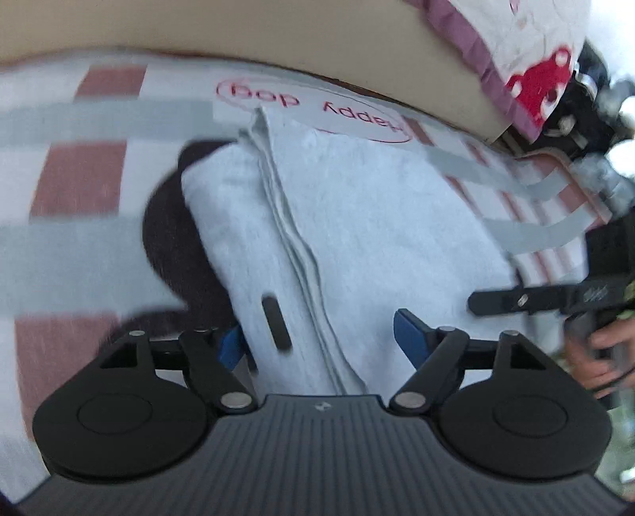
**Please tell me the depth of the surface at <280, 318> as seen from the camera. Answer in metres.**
0.133 metres from the camera.

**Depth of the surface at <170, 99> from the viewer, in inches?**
Estimated at 8.8 inches.

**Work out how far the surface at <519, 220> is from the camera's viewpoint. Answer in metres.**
Roughly 0.481 metres.

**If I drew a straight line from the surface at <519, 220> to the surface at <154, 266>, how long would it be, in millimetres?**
Straight line: 580 millimetres.

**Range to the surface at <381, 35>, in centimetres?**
Roughly 30.9 centimetres.

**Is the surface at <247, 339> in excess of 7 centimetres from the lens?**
yep

